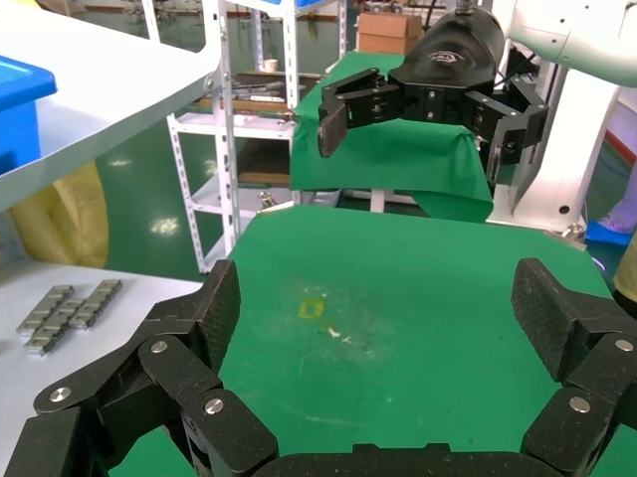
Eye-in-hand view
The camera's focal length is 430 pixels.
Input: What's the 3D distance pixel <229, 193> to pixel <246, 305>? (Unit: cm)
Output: 18.4
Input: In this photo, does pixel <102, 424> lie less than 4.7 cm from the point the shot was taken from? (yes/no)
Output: No
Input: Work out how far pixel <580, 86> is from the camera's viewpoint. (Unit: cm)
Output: 138.1
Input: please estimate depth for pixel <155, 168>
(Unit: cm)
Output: 256.3
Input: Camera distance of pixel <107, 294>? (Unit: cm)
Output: 72.1
